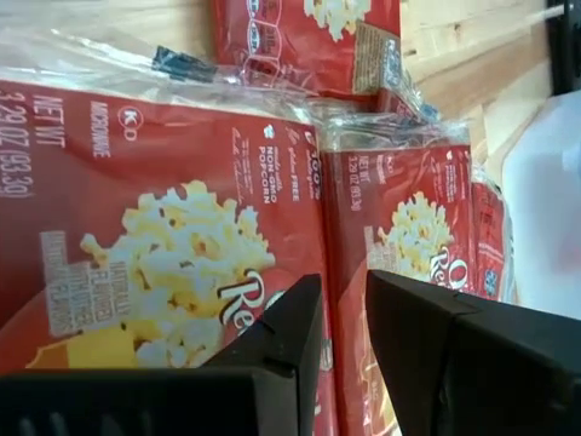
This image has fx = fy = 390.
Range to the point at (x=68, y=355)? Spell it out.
Eight centimetres.
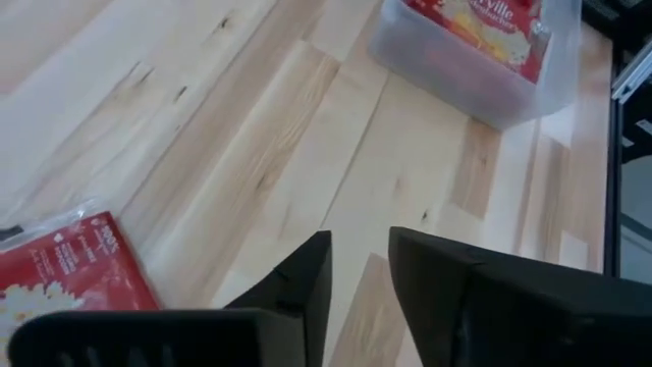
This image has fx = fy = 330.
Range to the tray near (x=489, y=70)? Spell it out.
Twenty-eight centimetres.
